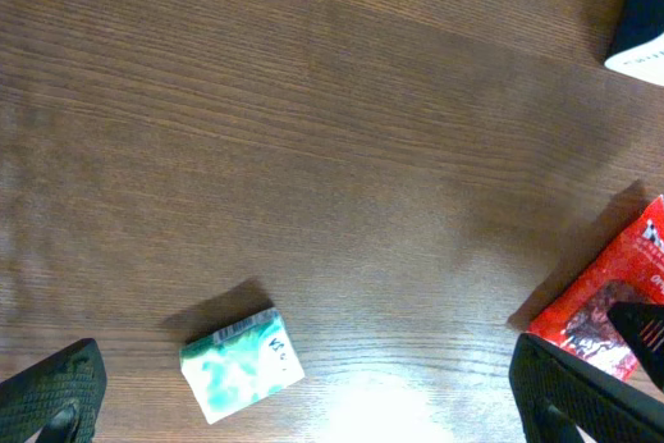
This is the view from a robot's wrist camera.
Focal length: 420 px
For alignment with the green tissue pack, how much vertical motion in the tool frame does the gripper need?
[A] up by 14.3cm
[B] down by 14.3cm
B
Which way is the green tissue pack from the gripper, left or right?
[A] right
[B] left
B
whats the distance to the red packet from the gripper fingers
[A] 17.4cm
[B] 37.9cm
B
